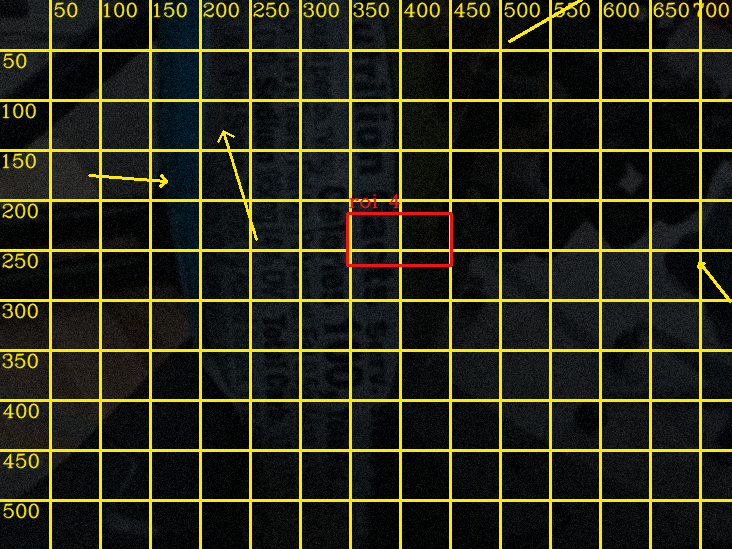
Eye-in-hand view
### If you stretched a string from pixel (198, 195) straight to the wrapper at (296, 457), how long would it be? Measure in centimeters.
2.7

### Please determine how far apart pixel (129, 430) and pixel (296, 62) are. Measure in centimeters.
3.8

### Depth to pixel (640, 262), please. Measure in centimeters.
282.4

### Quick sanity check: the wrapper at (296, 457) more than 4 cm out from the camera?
Yes

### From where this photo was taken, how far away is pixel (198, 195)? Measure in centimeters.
8.3

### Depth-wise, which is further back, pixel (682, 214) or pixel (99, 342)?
pixel (682, 214)

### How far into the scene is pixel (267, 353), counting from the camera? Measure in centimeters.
8.5

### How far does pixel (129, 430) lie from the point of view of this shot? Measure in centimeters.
7.4

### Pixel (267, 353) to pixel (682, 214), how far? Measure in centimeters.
55.0

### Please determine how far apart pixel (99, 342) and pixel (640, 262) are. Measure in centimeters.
253.0

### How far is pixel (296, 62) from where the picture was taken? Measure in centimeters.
8.3

